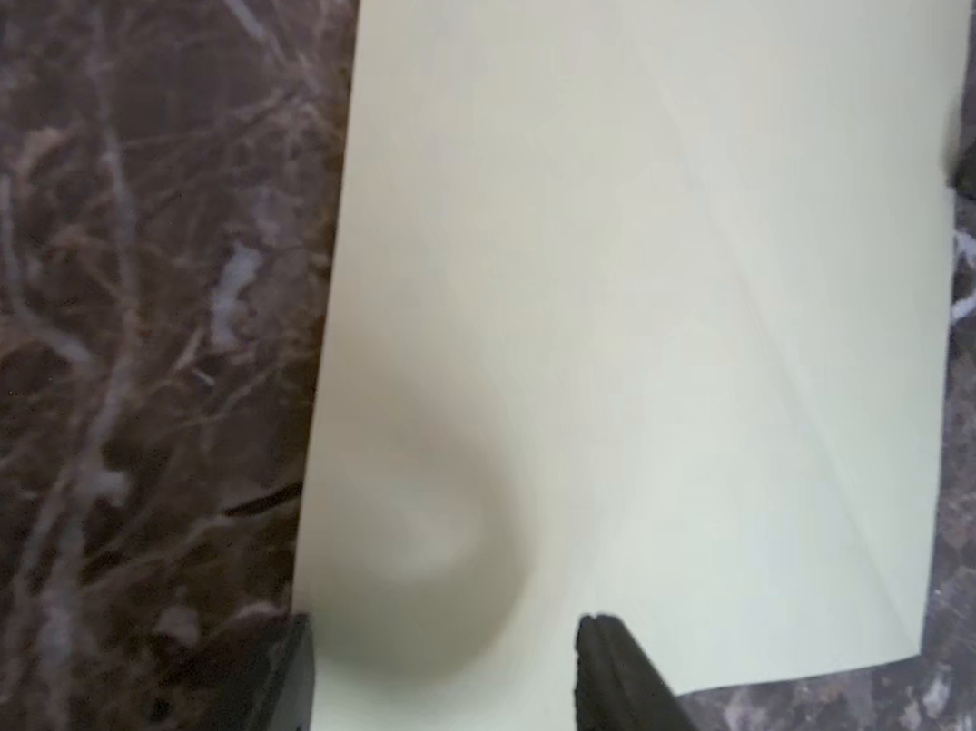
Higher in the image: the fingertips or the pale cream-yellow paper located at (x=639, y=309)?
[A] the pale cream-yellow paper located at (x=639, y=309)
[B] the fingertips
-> [A] the pale cream-yellow paper located at (x=639, y=309)
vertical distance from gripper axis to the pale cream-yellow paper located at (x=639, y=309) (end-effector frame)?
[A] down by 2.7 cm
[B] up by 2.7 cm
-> [B] up by 2.7 cm
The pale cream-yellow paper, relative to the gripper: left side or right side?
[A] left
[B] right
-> [B] right
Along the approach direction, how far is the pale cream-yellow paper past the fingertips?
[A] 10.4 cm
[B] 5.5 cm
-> [B] 5.5 cm
